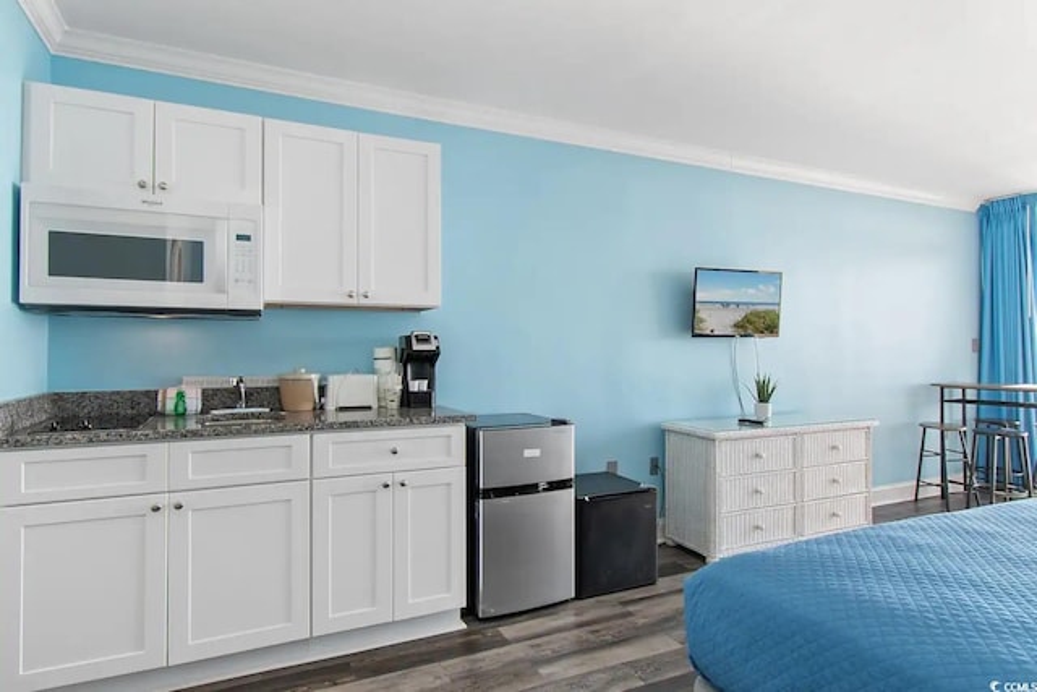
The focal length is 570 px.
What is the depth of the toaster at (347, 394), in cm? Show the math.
Edge pixels: (324, 391), (377, 391)
Actual size ~ 26.1 cm
Apparent size = 377 - 324 = 53 px
Distance = focal length * actual size / apparent size = 570 * 26.1 / 53 = 280.7 cm
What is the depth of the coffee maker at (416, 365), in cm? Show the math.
Edge pixels: (419, 331), (417, 408)
Actual size ~ 38.9 cm
Apparent size = sqrt((419 - 417)**2 + (408 - 331)**2) = 77 px
Distance = focal length * actual size / apparent size = 570 * 38.9 / 77 = 288.0 cm
